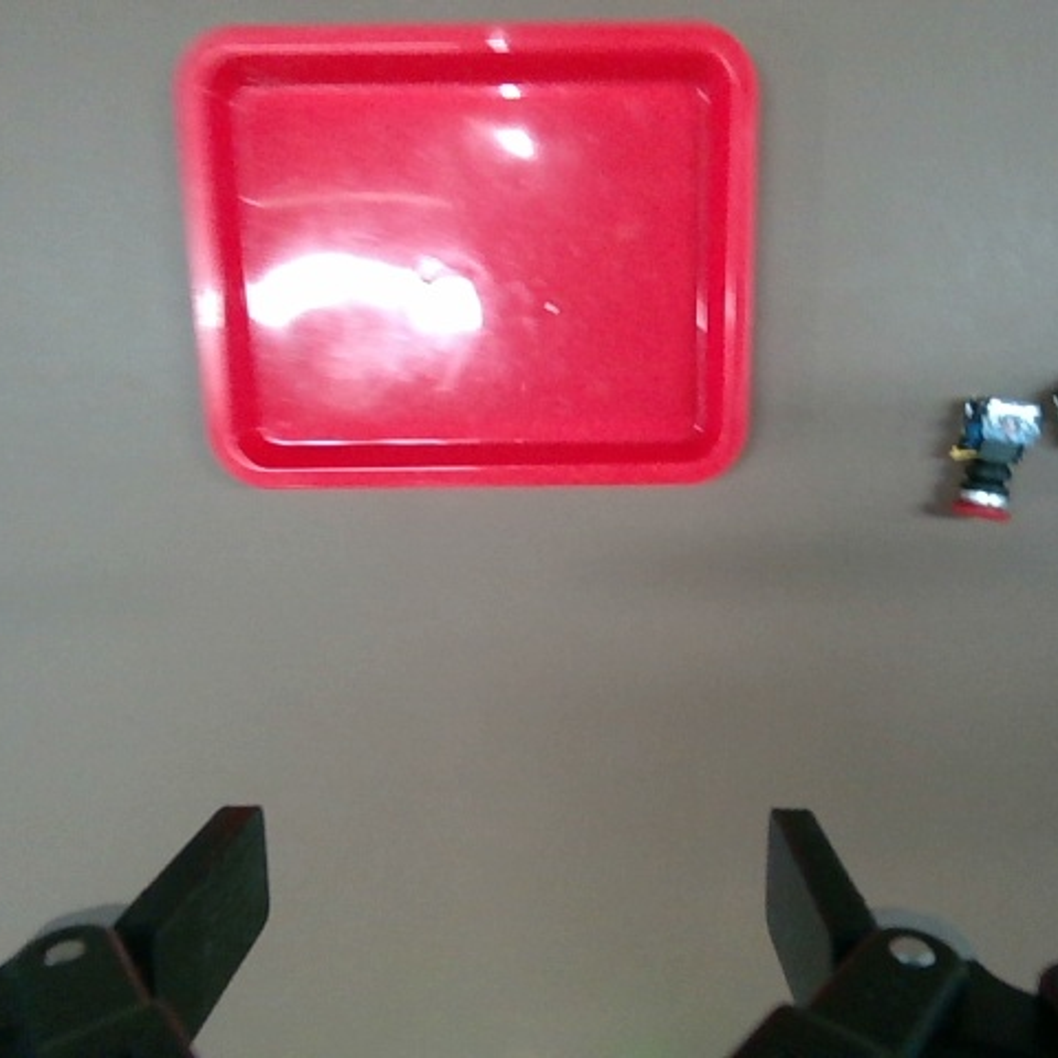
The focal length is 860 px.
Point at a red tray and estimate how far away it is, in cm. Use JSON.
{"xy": [466, 459], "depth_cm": 54.4}
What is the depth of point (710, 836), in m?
0.61
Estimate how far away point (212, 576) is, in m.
0.57
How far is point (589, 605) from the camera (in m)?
0.58
